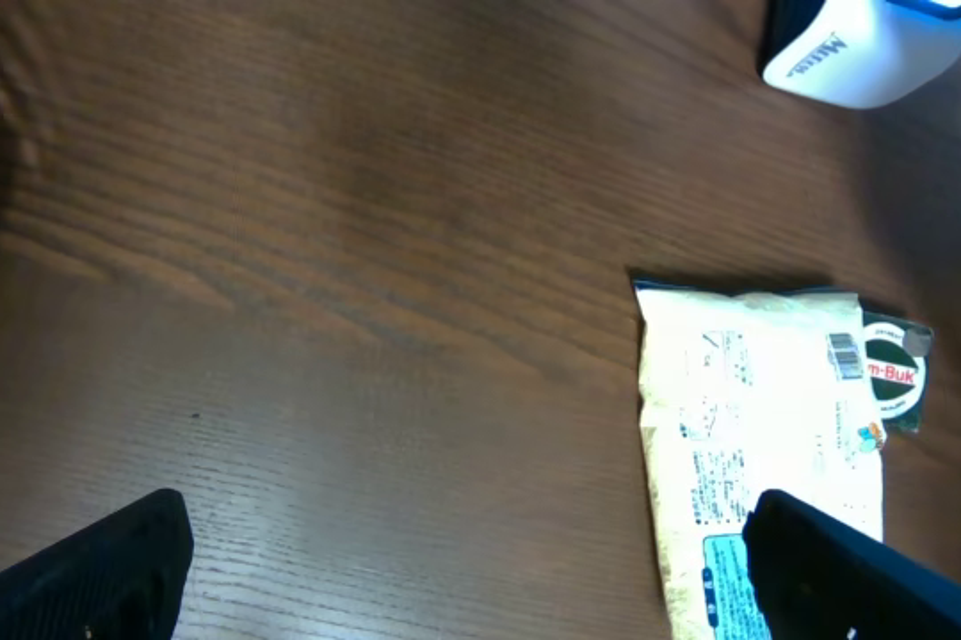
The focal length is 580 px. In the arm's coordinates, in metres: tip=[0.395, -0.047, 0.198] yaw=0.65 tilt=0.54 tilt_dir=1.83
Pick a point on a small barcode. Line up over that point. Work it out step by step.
Small barcode: pixel (844, 349)
Going straight down, the gripper lands at: (371, 401)
Error right in the image: about 0.238 m
Error up in the image: about 0.030 m
Image right, in the arm's axes = (cos(yaw), sin(yaw)) = (cos(0.65), sin(0.65)) = (0.796, 0.605)
Image up, in the arm's axes = (-sin(yaw), cos(yaw)) = (-0.605, 0.796)
Move = error right * image right + error up * image up = 0.238 * (0.796, 0.605) + 0.030 * (-0.605, 0.796) = (0.171, 0.168) m
New position = tip + move = (0.395, -0.047) + (0.171, 0.168) = (0.566, 0.121) m
Distance to move = sqrt(0.171^2 + 0.168^2) = 0.240 m
Lined up before the move (within 0.02 m)? 0.240 >= 0.02, so no
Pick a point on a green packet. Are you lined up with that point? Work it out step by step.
Green packet: pixel (899, 340)
Going straight down, the gripper lands at: (371, 401)
Error right in the image: about 0.297 m
Error up in the image: about 0.035 m
Image right, in the arm's axes = (cos(yaw), sin(yaw)) = (cos(0.65), sin(0.65)) = (0.796, 0.605)
Image up, in the arm's axes = (-sin(yaw), cos(yaw)) = (-0.605, 0.796)
Move = error right * image right + error up * image up = 0.297 * (0.796, 0.605) + 0.035 * (-0.605, 0.796) = (0.215, 0.208) m
New position = tip + move = (0.395, -0.047) + (0.215, 0.208) = (0.610, 0.161) m
Distance to move = sqrt(0.215^2 + 0.208^2) = 0.299 m
Lined up (within 0.02 m)? 0.299 >= 0.02, so no
